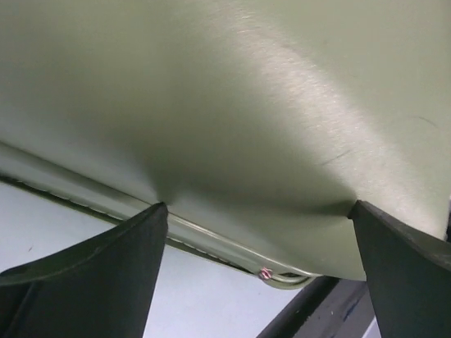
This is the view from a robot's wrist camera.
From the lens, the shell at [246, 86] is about twelve centimetres away.
